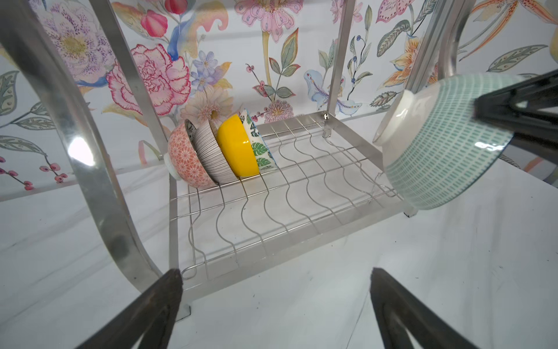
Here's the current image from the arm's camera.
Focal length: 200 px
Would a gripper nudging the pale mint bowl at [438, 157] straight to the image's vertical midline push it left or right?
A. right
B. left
B
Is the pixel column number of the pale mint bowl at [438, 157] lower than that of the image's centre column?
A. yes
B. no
B
